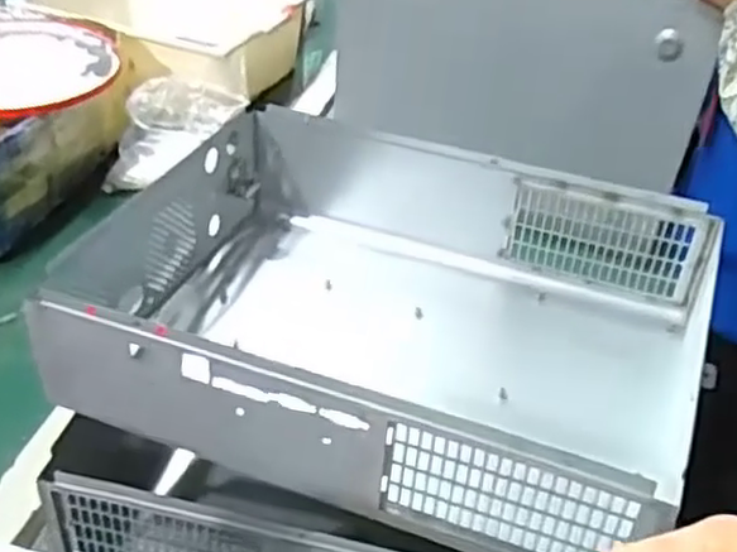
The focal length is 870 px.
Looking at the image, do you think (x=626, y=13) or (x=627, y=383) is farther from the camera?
(x=626, y=13)

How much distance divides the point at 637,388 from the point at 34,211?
0.663 meters

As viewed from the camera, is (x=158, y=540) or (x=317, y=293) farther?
(x=317, y=293)

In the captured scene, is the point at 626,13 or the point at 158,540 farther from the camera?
the point at 626,13

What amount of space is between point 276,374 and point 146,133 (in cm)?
66.6

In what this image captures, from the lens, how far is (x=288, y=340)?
0.692 m

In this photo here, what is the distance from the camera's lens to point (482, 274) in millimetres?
769

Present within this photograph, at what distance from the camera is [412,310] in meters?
0.732

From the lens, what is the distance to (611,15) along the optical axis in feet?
3.734

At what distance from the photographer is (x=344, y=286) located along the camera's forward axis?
2.471ft

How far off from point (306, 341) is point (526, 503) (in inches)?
10.09

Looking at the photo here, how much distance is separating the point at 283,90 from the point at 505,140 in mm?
327

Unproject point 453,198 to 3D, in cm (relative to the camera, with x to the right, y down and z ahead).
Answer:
(7.4, -6.7, 77.1)

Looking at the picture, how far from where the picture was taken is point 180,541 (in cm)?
63.7

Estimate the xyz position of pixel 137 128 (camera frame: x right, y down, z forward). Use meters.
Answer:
(-0.287, -0.182, 1.088)

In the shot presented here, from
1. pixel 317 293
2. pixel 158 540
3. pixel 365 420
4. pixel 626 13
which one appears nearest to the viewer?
pixel 365 420

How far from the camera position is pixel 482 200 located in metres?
0.756

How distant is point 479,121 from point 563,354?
58.4cm

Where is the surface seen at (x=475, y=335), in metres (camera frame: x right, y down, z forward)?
(0.089, 0.050, 0.716)

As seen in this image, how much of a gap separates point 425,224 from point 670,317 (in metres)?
0.227

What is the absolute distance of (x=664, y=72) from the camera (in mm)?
1147

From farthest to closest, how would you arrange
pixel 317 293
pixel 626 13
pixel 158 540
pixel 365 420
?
pixel 626 13 → pixel 317 293 → pixel 158 540 → pixel 365 420

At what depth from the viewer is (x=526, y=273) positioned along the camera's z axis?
30.27 inches
